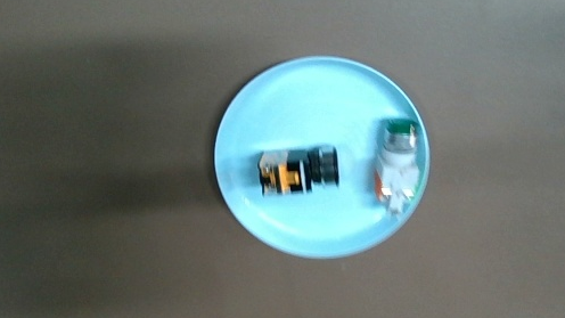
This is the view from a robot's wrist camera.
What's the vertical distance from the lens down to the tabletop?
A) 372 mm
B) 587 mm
A
